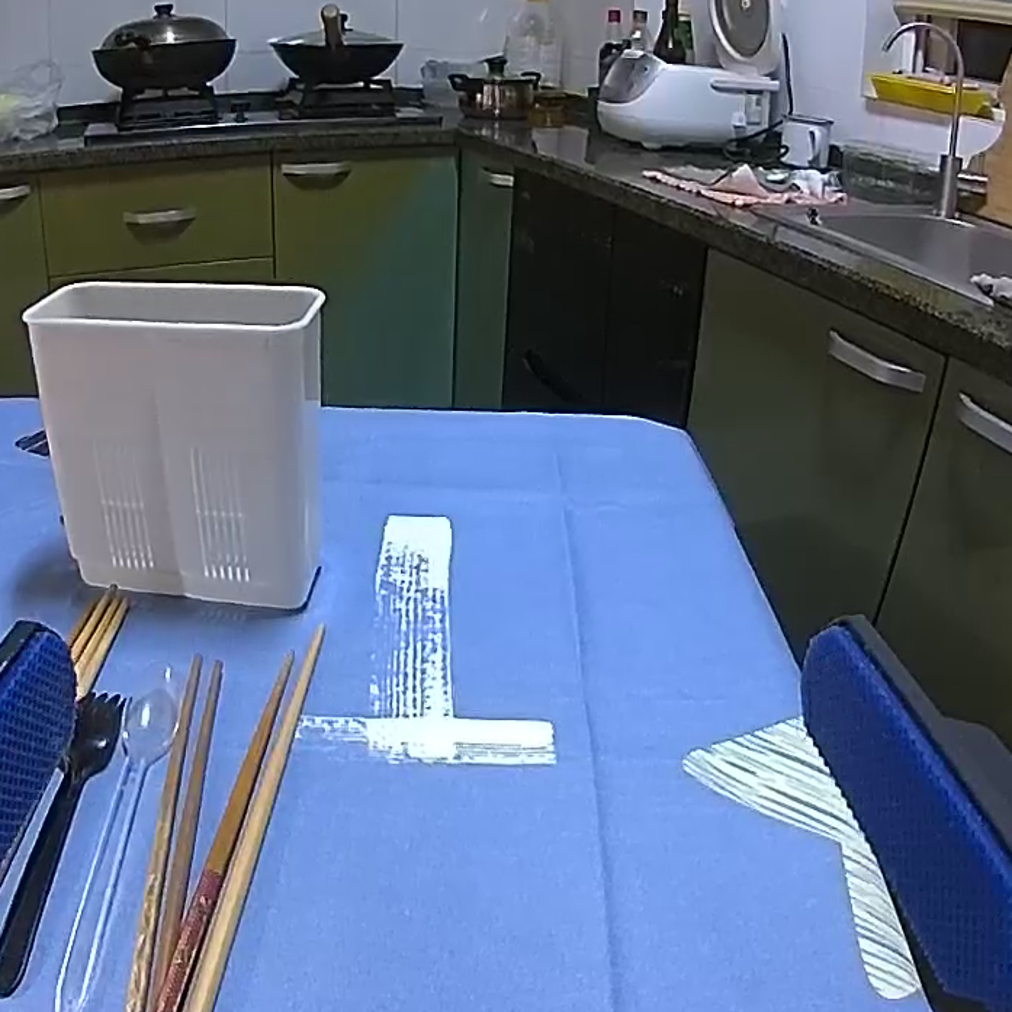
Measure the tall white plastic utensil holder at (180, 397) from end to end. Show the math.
Real span: about 16.5 cm
Opposite edges: (169, 593), (174, 283)
Span in the image = sqrt((174 - 169)^2 + (593 - 283)^2) = 310 px
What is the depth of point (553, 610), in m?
0.462
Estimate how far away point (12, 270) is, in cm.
165.9
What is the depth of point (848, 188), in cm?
126.6
